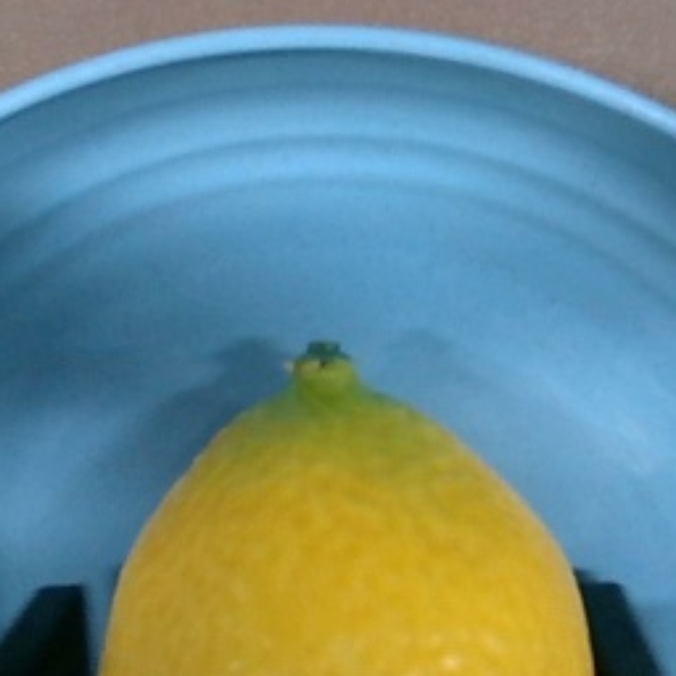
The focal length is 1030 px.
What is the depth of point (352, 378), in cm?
12.5
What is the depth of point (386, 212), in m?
0.14
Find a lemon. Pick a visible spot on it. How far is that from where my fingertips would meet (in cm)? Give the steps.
Where the fingertips would meet: at (332, 614), depth ≈ 16.4 cm
Lemon: at (347, 635), depth ≈ 9.7 cm
Forward = object depth − fingertip depth = 9.7 − 16.4 = -6.7 cm
Right of the fingertips ≈ 0.6 cm
Down from the fingertips ≈ -2.3 cm
Total distance = √(forward² + right² + down²) = √((-6.7)² + 0.6² + (-2.3)²) = 7.1 cm
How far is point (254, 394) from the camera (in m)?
0.15
